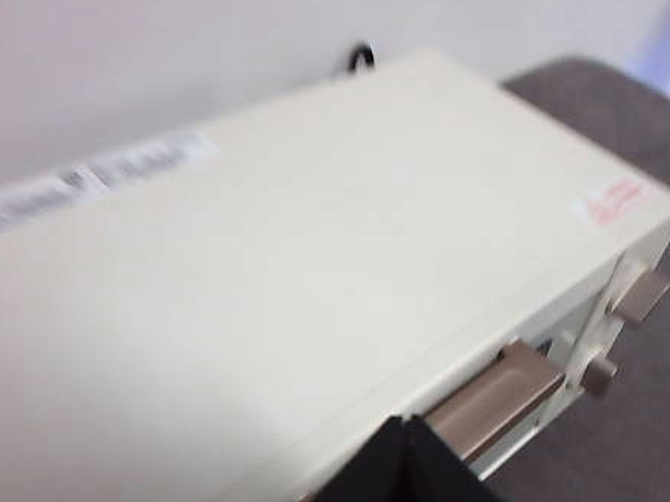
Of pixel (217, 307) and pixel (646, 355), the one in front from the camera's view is pixel (217, 307).
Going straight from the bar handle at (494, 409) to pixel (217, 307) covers 4.8 in.
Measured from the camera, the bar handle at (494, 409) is 10.9 in away.
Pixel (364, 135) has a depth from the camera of 15.5 in.
